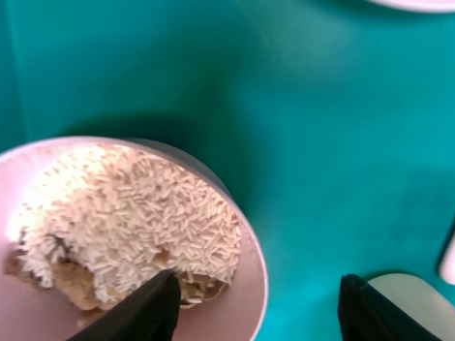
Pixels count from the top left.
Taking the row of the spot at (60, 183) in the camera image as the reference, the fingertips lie below it.
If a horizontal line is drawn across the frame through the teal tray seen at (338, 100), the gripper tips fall below it.
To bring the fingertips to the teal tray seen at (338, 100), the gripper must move 1.5 inches right, 1.5 inches up and 3.1 inches forward.
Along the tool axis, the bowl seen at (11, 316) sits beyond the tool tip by 0.9 inches.
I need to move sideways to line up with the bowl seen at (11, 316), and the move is 4.2 inches left.
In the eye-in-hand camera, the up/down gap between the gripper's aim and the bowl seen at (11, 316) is 1.6 inches down.
